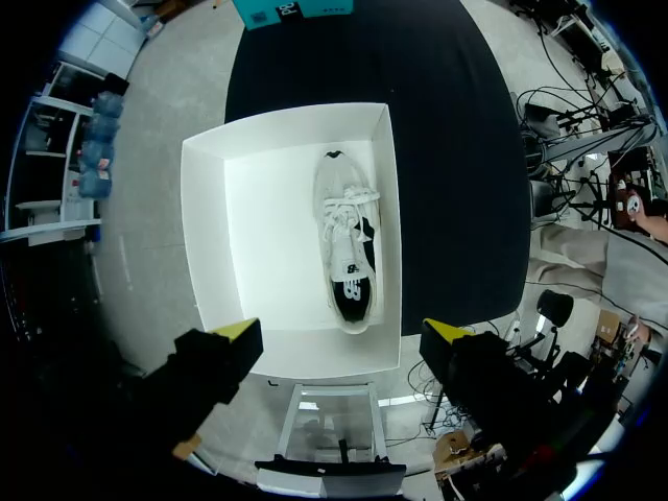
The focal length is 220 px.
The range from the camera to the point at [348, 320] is 32.2 cm.
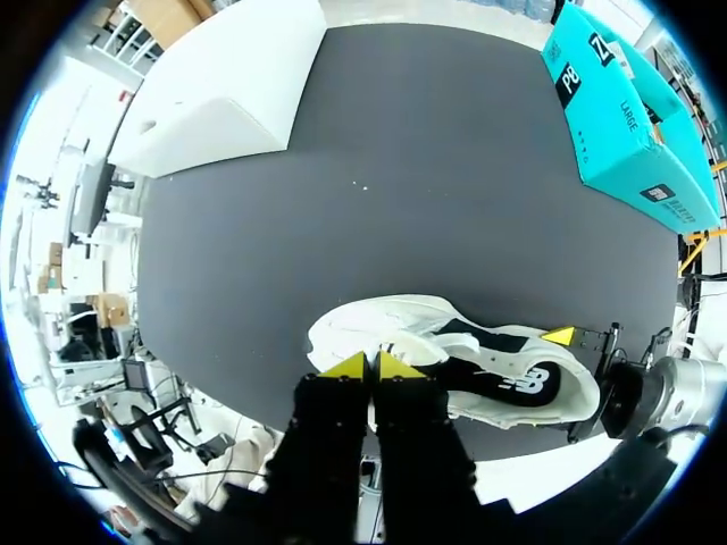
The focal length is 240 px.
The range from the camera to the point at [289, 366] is 27.7 cm.
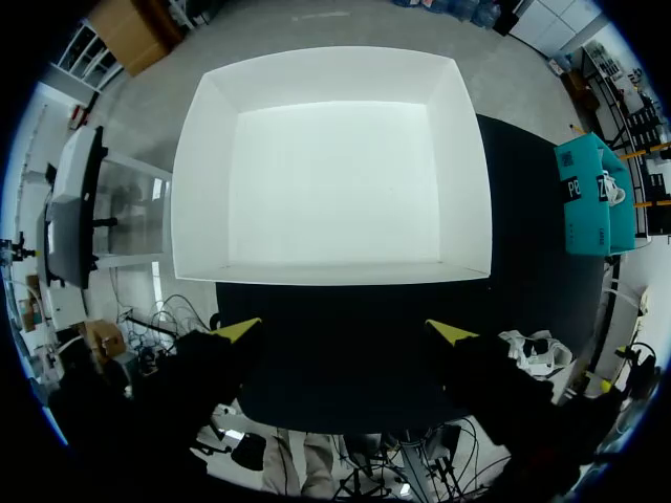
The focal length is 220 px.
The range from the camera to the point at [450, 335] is 7.6 cm.
